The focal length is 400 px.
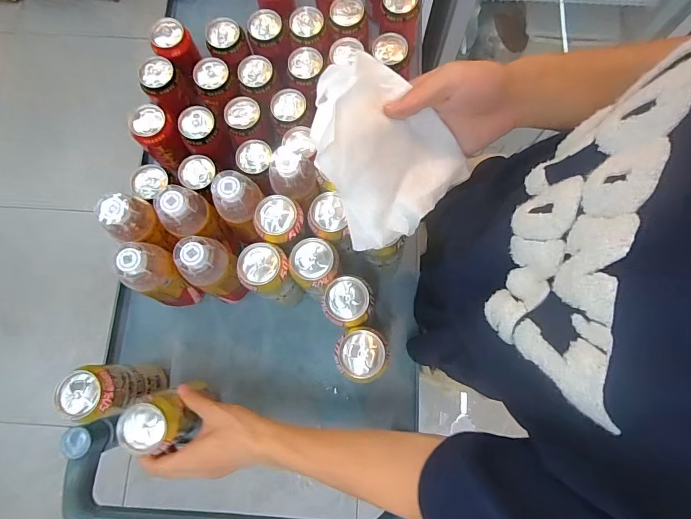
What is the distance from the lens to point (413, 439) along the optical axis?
428 mm

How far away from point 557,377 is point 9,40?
7.841 ft

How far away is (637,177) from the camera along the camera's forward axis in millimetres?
232

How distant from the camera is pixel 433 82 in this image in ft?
1.081

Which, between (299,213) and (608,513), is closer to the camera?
(608,513)

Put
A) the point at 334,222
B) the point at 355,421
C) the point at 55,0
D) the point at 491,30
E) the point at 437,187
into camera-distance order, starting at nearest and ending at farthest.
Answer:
the point at 437,187 < the point at 334,222 < the point at 355,421 < the point at 491,30 < the point at 55,0

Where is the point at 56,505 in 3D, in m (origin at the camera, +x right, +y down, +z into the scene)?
(-1.033, 0.877, 1.418)

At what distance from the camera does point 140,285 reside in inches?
19.90

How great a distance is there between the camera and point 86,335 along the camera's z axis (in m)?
1.526

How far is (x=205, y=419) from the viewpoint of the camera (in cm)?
47.1

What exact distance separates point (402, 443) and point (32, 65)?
2287mm

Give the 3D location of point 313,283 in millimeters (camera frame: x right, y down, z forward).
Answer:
(-39, 29, 492)

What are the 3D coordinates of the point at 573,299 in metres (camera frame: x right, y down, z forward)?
(0.149, 0.026, 0.259)

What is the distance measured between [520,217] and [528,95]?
0.110 meters

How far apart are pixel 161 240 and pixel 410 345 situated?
38.8 cm

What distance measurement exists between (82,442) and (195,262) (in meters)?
0.293

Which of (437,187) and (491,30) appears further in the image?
(491,30)

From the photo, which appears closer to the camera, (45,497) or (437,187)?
(437,187)

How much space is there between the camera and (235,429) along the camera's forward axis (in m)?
0.460

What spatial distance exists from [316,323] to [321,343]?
0.104 feet

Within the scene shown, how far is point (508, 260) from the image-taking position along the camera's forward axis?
1.231ft

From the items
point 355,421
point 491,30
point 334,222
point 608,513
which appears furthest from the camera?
point 491,30

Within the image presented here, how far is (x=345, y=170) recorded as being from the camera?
340 mm
